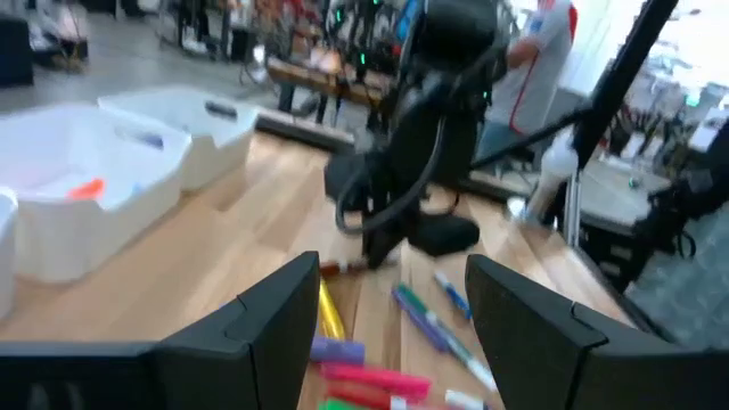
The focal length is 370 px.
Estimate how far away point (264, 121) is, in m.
0.778
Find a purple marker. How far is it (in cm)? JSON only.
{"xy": [426, 328], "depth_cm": 35.3}
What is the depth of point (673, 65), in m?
3.631
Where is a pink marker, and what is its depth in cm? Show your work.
Position in the image: (408, 386)
Edge pixels: (321, 365), (428, 390)
Apparent size = √((428 - 321)² + (390 - 365)²) = 110 px
Real size ≈ 8.5 cm
Distance from the camera = focal length · real size / apparent size = 370 · 8.5 / 110 = 28.6 cm
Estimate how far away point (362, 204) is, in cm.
33.2
